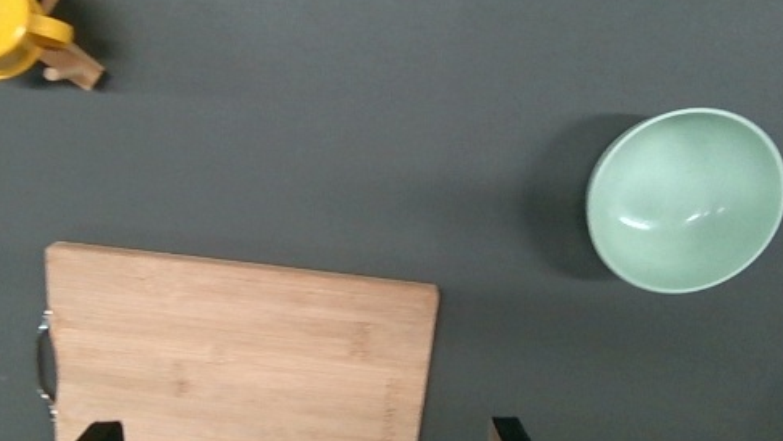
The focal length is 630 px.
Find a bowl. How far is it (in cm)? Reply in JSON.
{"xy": [688, 189], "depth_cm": 47.6}
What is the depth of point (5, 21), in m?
0.392
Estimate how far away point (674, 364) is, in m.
0.528
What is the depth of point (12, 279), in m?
0.547
